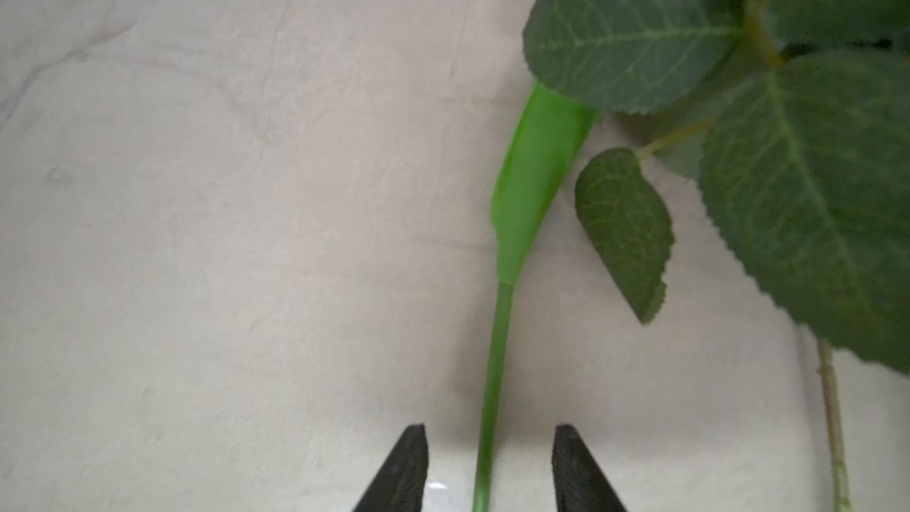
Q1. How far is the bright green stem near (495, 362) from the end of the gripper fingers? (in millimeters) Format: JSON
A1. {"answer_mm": 25}

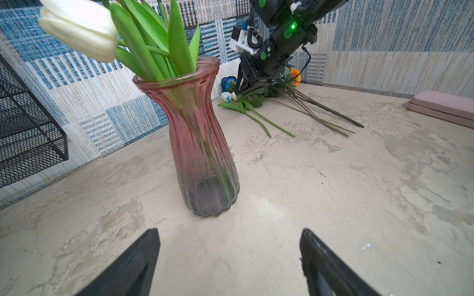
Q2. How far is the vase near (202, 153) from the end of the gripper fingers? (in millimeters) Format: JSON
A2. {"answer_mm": 137}

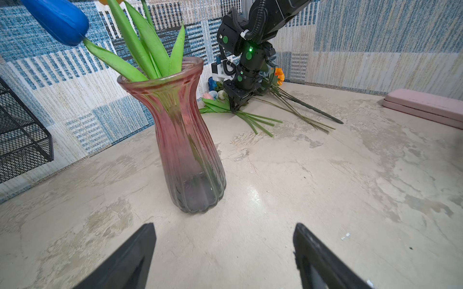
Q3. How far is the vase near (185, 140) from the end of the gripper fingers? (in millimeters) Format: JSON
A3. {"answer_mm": 138}

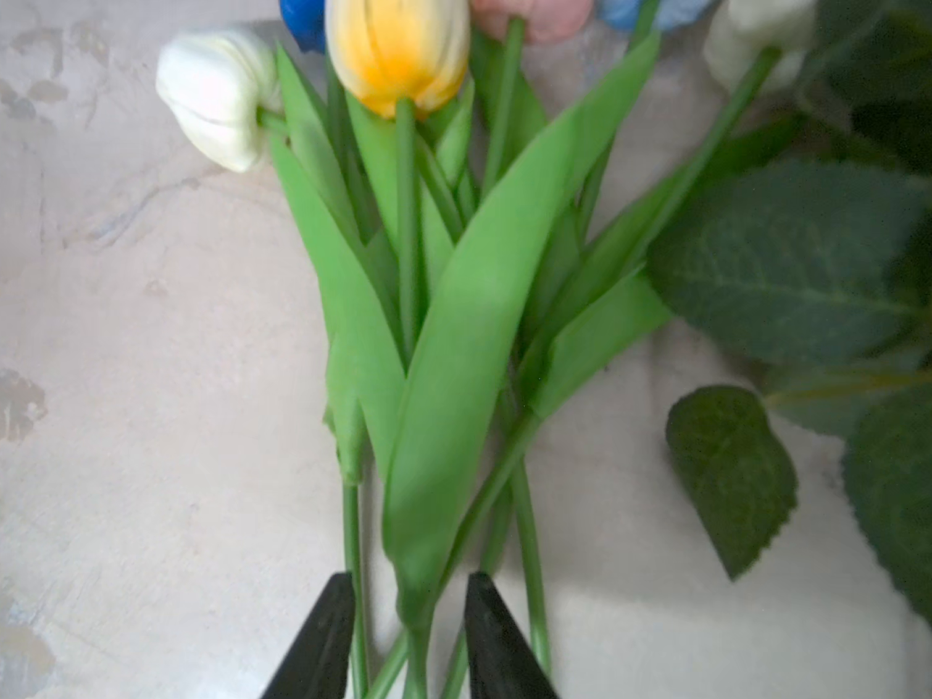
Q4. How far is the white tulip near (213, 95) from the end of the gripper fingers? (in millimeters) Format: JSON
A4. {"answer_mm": 139}

